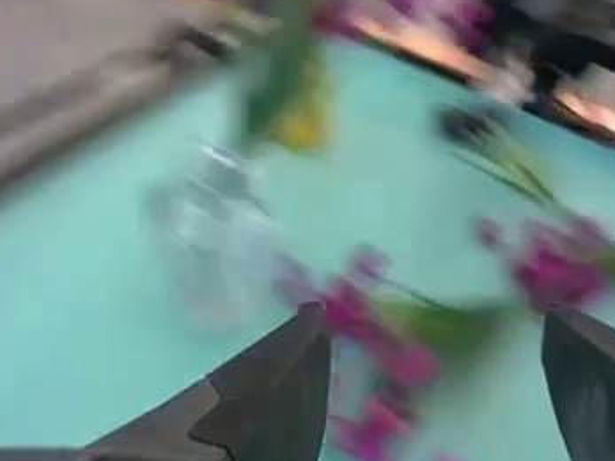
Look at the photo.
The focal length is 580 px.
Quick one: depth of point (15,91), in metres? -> 2.035 m
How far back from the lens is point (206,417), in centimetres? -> 6.6 cm
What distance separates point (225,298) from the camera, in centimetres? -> 41.5 cm
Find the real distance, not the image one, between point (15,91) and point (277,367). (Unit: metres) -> 2.227 m
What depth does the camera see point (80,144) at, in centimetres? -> 54.6 cm
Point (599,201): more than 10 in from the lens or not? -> Yes
